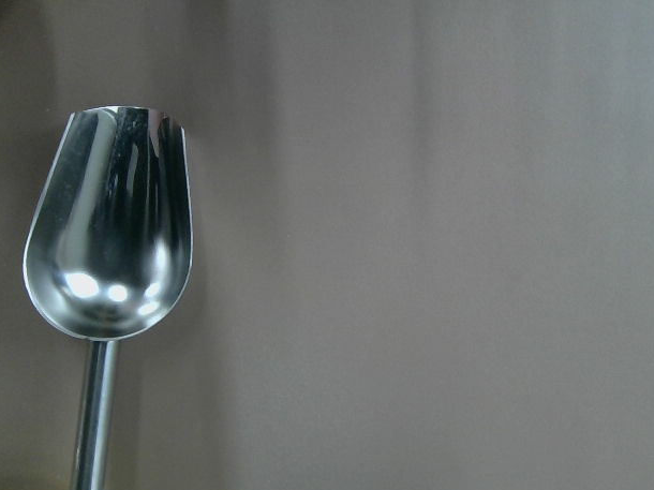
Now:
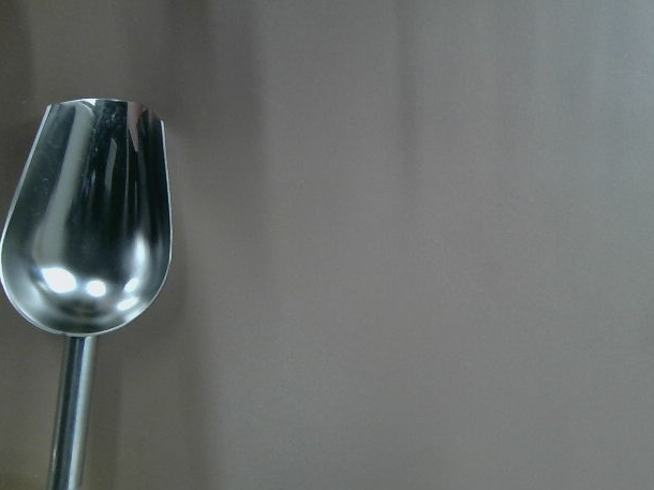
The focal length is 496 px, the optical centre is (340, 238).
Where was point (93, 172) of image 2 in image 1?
[115, 178]
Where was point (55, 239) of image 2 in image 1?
[78, 245]
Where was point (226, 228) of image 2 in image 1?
[245, 233]
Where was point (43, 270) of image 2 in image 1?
[66, 276]
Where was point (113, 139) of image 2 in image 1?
[134, 145]
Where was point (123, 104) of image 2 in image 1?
[144, 111]
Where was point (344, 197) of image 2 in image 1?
[362, 202]
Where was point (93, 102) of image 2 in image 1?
[115, 109]
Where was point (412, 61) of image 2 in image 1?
[429, 66]
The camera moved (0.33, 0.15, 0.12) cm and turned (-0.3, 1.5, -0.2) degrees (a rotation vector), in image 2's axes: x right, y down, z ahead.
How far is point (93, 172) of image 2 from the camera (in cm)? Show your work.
Match in image 1: (115, 178)
Lens distortion: small
Without the rotation = (115, 178) rotated by (0.3, -1.5, 0.2) degrees = (99, 174)
Shift in x = 99 - 93 = 6 px, too small to triangulate
Depth by eye ≈ 29.4 cm
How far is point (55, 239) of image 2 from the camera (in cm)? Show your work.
Match in image 1: (78, 245)
Lens distortion: small
Without the rotation = (78, 245) rotated by (0.3, -1.5, 0.2) degrees = (61, 242)
Shift in x = 61 - 55 = 6 px, too small to triangulate
Depth by eye ≈ 28.6 cm
